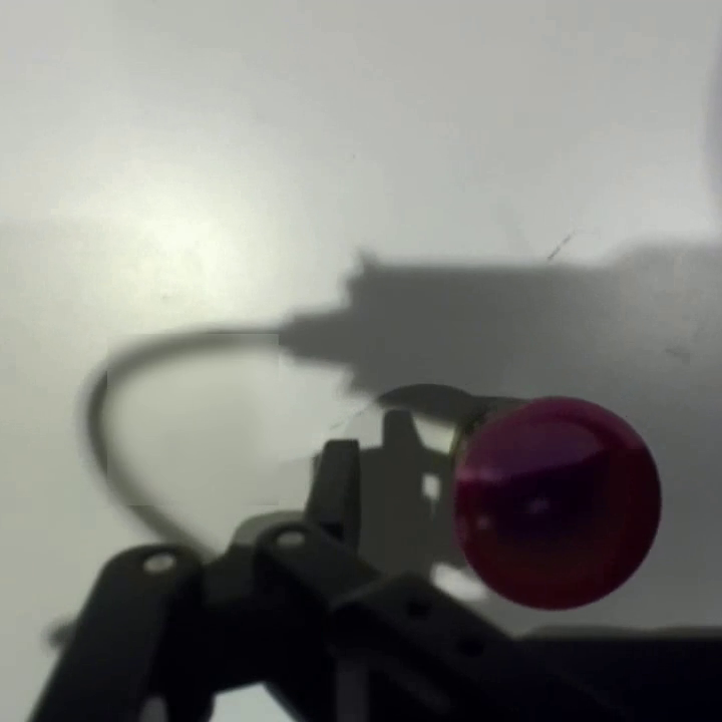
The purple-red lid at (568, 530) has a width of 5.2 cm.
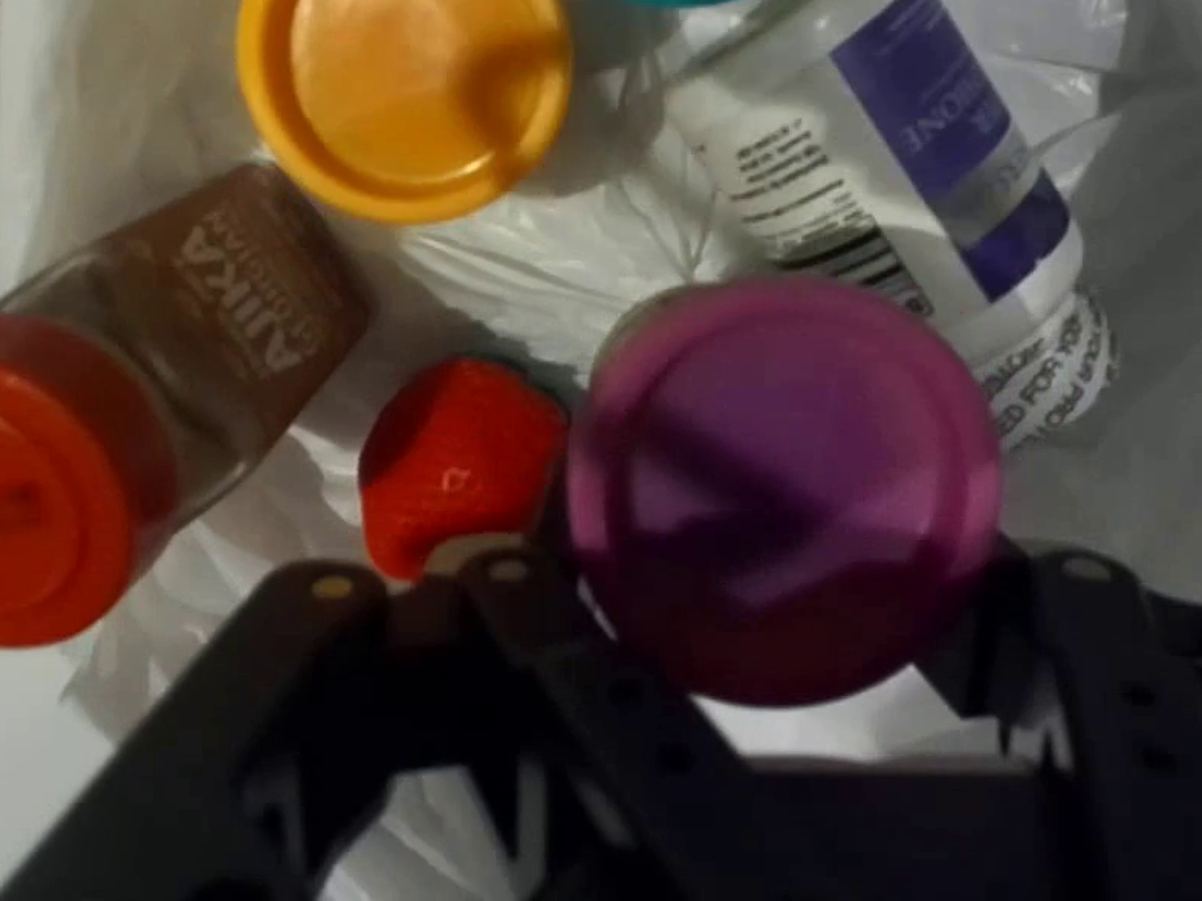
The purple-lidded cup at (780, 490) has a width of 5.1 cm.
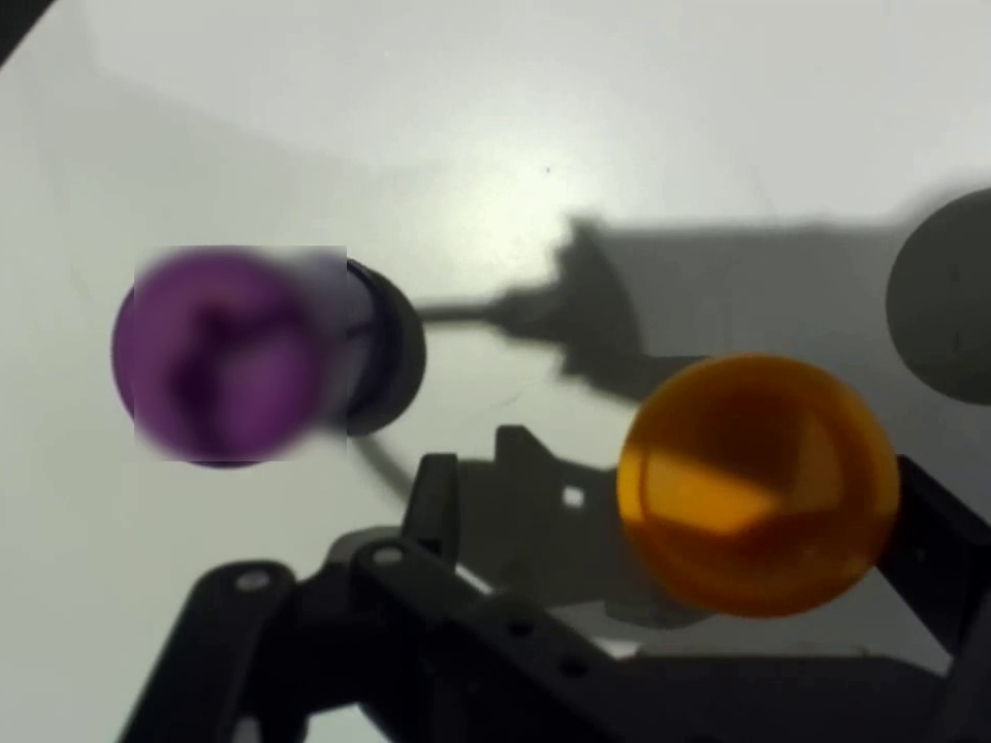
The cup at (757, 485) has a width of 5.2 cm.
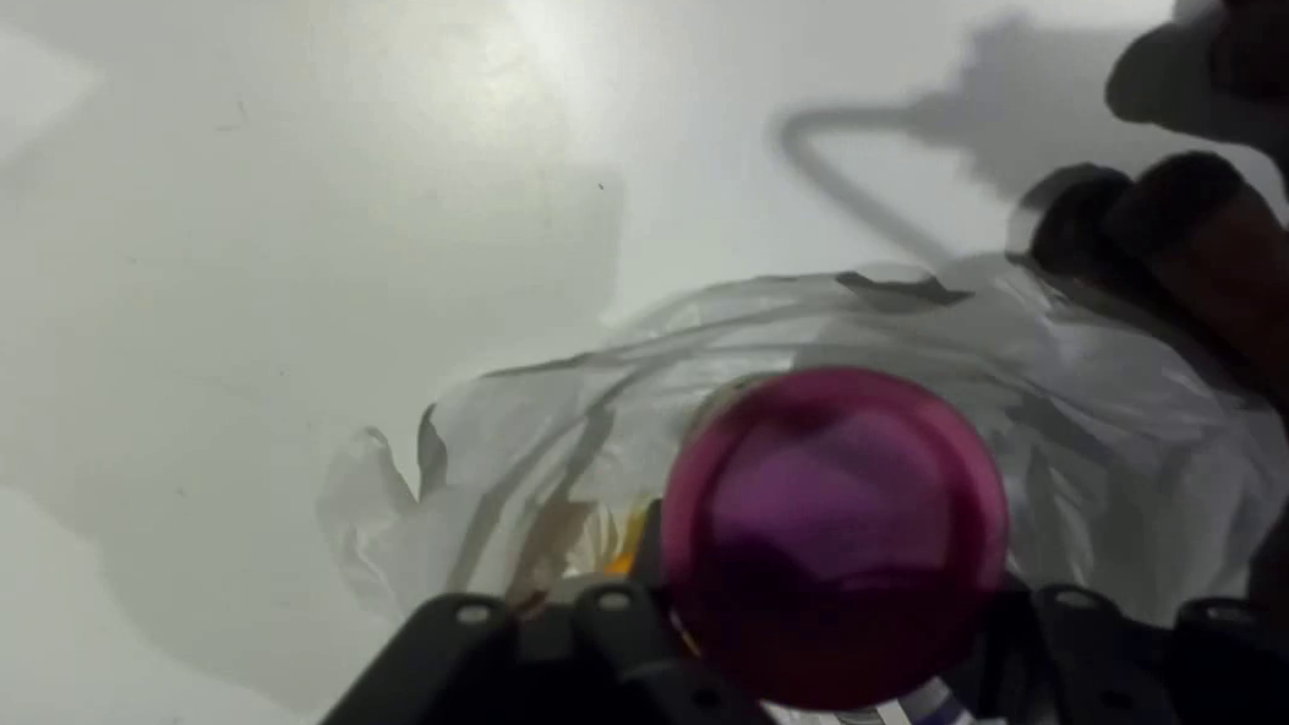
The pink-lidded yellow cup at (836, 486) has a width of 5.1 cm.
